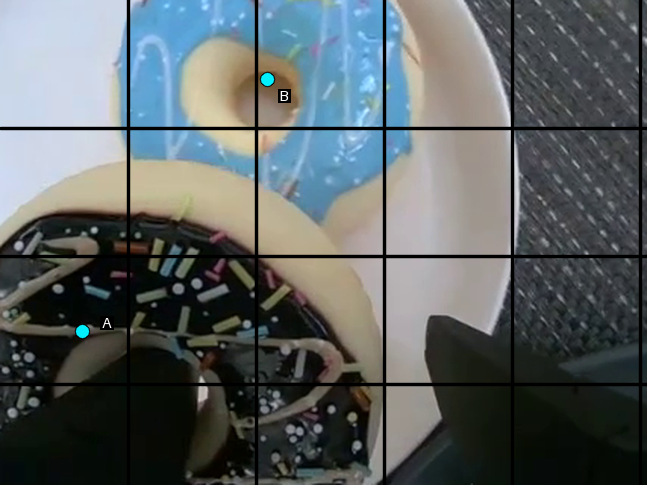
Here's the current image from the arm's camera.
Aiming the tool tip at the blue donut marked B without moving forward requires 0.4 in to the left and 2.1 in up.
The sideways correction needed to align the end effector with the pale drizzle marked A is 1.6 in to the left.
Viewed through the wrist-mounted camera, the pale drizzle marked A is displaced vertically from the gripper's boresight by 0.6 in up.
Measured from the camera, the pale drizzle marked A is 3.2 in away.
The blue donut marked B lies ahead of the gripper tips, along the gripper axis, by 1.6 in.
